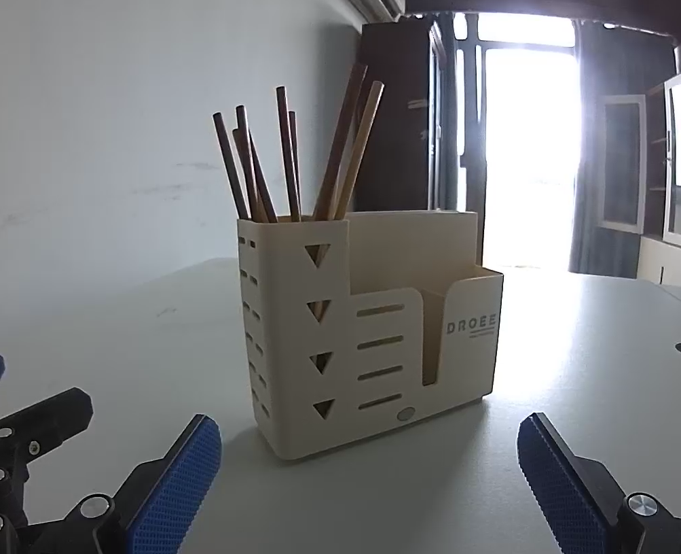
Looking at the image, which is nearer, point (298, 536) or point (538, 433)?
point (538, 433)

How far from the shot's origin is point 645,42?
2.28 meters

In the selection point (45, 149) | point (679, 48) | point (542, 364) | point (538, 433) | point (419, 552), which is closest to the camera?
point (538, 433)

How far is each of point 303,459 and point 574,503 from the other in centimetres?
25.0

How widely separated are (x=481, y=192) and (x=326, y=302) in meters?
3.25

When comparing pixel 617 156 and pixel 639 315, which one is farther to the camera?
pixel 617 156

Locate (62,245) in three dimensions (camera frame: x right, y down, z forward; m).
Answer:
(-0.589, -0.080, 0.737)

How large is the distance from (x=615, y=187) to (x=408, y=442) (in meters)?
3.17

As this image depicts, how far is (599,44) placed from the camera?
246.8 cm

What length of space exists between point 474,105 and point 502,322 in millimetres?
3078

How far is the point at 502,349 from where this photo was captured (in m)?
0.47

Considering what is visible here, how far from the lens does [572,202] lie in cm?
289.1

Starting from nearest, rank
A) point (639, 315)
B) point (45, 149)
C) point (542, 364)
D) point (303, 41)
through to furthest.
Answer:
1. point (542, 364)
2. point (639, 315)
3. point (45, 149)
4. point (303, 41)

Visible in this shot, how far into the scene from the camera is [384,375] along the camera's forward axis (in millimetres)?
293

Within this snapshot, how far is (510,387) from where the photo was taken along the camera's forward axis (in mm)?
380

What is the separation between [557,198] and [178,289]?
3093mm

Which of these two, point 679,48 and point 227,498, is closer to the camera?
point 227,498

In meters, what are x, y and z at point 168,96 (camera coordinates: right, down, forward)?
(-0.475, -0.495, 0.995)

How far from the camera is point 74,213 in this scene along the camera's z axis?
762 millimetres

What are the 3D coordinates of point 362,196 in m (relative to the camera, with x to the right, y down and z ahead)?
(0.125, -0.479, 2.461)

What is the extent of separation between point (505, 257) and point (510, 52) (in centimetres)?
178.6

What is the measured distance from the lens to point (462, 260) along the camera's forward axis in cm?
36.1

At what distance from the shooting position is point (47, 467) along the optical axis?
0.26m
